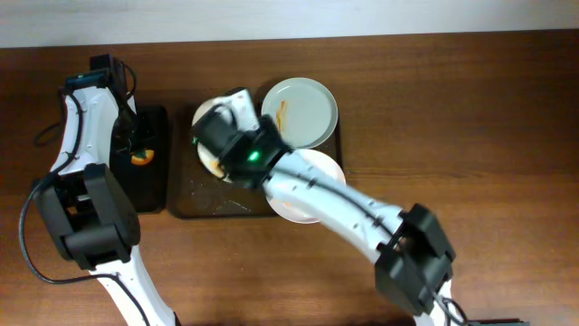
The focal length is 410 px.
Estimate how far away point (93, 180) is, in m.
0.50
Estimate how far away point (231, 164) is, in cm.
63.0
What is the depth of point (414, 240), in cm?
52.4
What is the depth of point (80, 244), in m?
0.53
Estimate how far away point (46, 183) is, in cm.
50.1
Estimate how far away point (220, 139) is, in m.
0.60
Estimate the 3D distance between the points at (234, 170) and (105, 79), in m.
0.26
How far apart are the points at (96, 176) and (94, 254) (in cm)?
11.5
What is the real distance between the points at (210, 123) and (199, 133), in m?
0.03
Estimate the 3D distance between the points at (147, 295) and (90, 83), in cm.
33.6
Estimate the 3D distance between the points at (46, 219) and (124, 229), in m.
0.09
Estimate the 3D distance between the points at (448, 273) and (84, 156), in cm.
48.7
